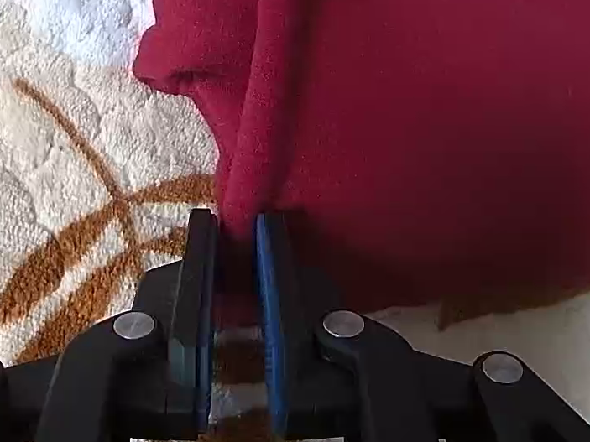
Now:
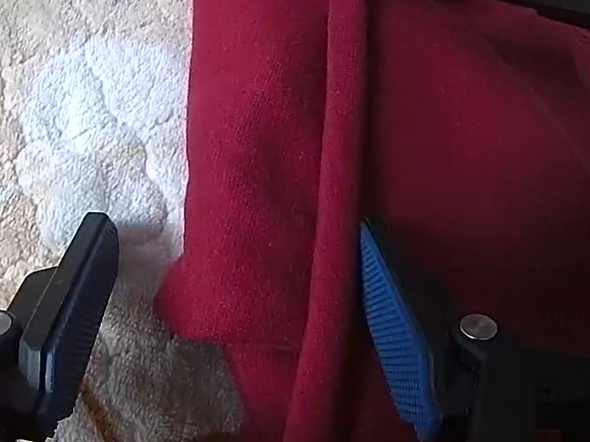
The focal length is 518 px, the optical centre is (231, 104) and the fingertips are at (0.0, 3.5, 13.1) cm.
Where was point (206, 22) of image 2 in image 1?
out of view
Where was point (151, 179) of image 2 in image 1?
out of view
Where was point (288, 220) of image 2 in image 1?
out of view
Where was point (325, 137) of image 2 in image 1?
out of view
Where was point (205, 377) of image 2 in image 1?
[181, 127]
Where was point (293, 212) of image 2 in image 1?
out of view
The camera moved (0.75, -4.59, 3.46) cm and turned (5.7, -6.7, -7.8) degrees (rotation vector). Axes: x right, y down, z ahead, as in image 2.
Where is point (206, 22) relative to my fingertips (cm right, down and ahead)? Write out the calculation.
In image 1: out of view, so can't triangulate
Depth by eye ≈ 14.2 cm
Right of the camera = (x - centre x) * depth / focal length = (206 - 231) * 14.2 / 518 = -0.7 cm
Down from the camera = (y - centre y) * depth / focal length = (22 - 104) * 14.2 / 518 = -2.2 cm
Offset = (right, down, depth) - fingertips = (-0.7, -2.2, 14.2) - (0.0, 3.5, 13.1) = (-0.7, -5.7, 1.1) cm
If I closed now, would that point be between the fingertips? no
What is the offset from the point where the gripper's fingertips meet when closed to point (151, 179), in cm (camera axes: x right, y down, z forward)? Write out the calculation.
In image 1: out of view, so can't triangulate
Depth by eye ≈ 13.5 cm
Right of the camera = (x - centre x) * depth / focal length = (151 - 231) * 13.5 / 518 = -2.1 cm
Down from the camera = (y - centre y) * depth / focal length = (179 - 104) * 13.5 / 518 = 2.0 cm
Offset = (right, down, depth) - fingertips = (-2.1, 2.0, 13.5) - (0.0, 3.5, 13.1) = (-2.1, -1.5, 0.4) cm
If I closed now, would that point be between the fingertips? maybe
